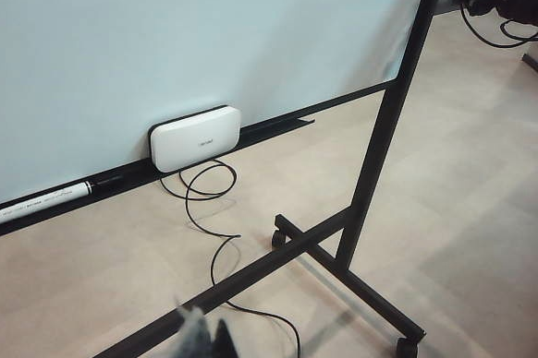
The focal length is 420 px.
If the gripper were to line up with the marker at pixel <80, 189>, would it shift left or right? left
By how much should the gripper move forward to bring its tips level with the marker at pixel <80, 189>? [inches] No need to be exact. 13 inches
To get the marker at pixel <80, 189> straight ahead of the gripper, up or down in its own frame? down
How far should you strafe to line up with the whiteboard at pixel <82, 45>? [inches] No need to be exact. 6 inches to the left
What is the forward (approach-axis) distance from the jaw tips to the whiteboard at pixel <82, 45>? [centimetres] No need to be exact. 35 centimetres
